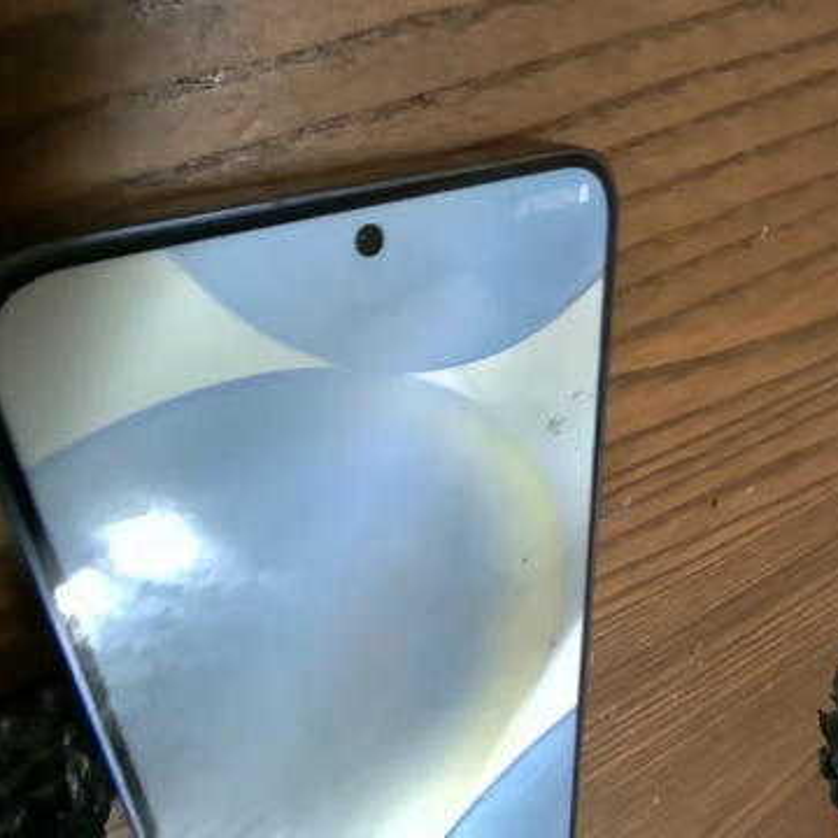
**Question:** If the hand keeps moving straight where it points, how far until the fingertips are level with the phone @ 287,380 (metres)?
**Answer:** 0.008 m

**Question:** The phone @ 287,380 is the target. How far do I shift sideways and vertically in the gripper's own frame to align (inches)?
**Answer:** 0.8 in left, 1.5 in up

